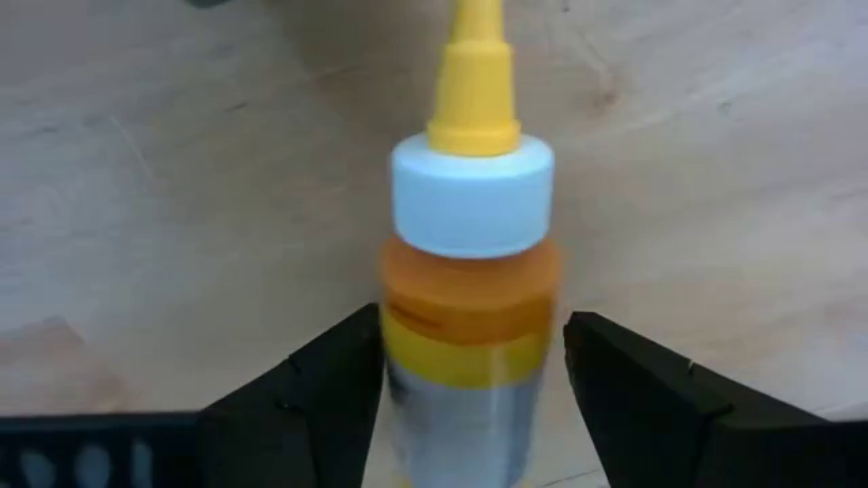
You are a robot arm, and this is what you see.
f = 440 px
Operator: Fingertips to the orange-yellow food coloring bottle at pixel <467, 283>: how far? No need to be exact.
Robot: 0.03 m
